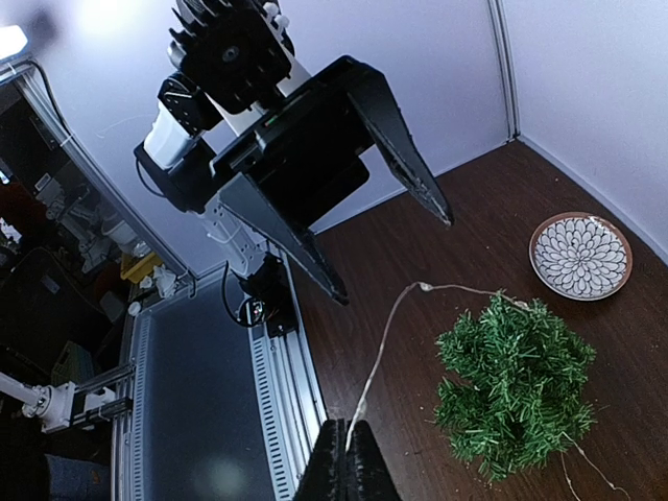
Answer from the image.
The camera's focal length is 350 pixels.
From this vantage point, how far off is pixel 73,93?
Pixel 73,93 sits about 550 millimetres away.
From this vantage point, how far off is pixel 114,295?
Pixel 114,295 sits about 1271 millimetres away.
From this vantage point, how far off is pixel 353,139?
Pixel 353,139 sits about 189 millimetres away.
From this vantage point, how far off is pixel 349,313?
Pixel 349,313 sits about 700 millimetres away.
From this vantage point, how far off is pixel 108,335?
Pixel 108,335 sits about 1367 millimetres away.
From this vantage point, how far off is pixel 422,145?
Pixel 422,145 sits about 875 millimetres away.
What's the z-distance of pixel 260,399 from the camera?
Around 635 millimetres.
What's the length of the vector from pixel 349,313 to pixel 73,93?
752 millimetres
